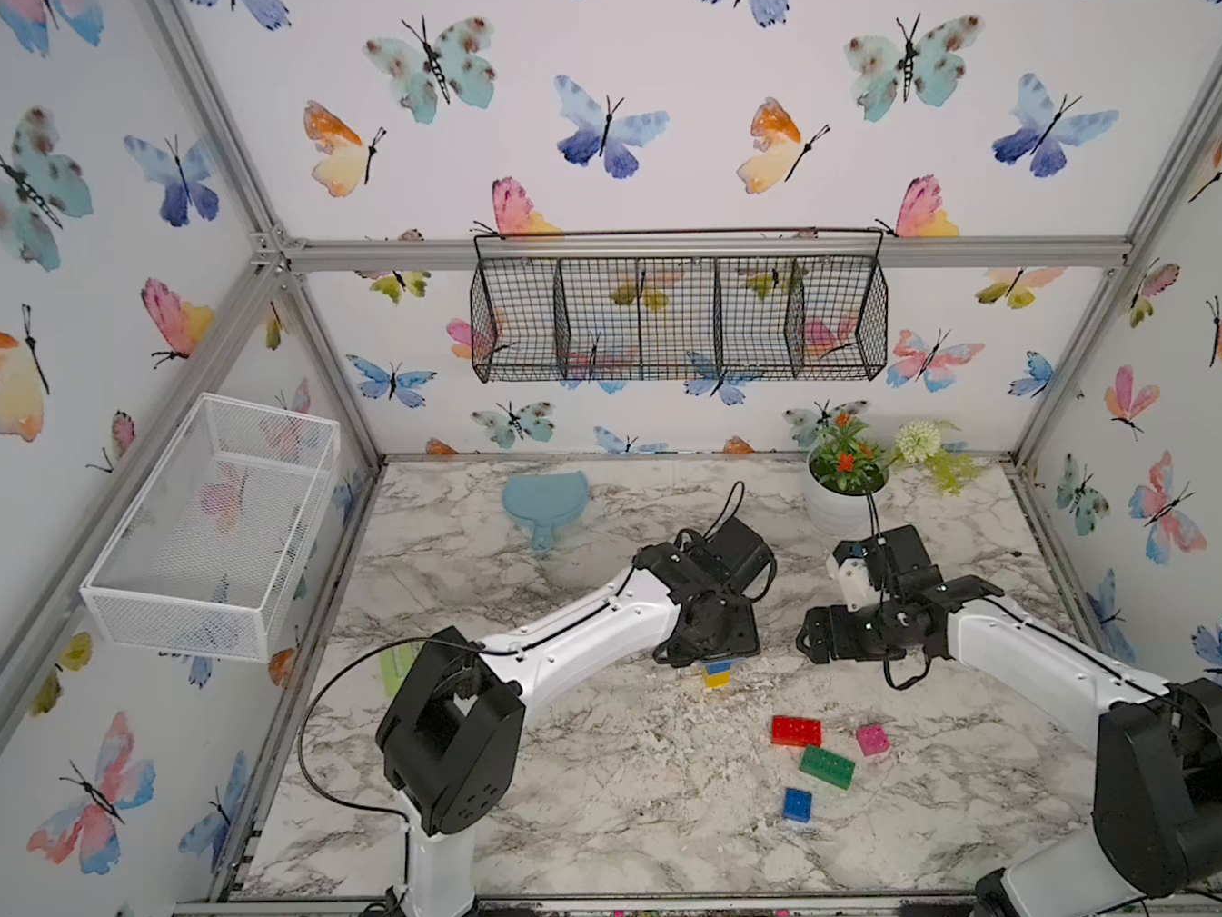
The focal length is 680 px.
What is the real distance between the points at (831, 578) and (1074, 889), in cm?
40.0
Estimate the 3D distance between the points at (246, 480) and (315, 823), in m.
0.459
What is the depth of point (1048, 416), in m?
1.176
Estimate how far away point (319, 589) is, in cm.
110.2
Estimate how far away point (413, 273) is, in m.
0.996
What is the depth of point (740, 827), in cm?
83.7
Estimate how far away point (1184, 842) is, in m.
0.445
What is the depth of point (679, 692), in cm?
95.0
